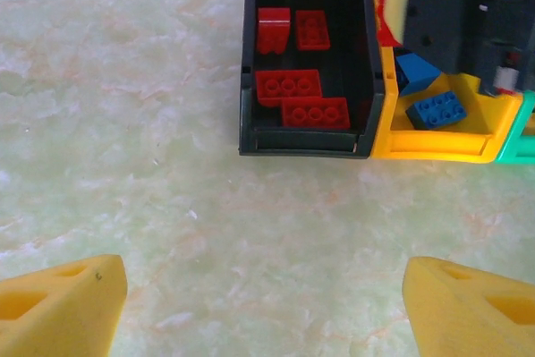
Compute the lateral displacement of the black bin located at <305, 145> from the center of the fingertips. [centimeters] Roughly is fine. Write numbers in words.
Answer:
Right by four centimetres.
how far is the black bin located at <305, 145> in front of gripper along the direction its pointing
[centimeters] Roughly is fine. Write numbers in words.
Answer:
Twenty-one centimetres.
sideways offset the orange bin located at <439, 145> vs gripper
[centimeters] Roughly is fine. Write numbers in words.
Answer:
Right by sixteen centimetres.
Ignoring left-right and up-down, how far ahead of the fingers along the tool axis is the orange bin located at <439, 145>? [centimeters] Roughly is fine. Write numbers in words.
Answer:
Twenty-one centimetres.
